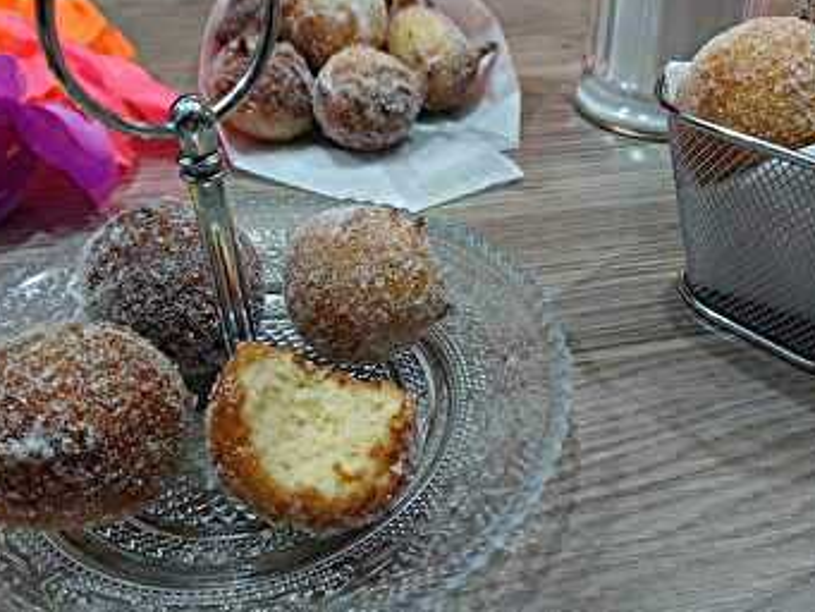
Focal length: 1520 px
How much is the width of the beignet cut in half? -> 0.05 m.
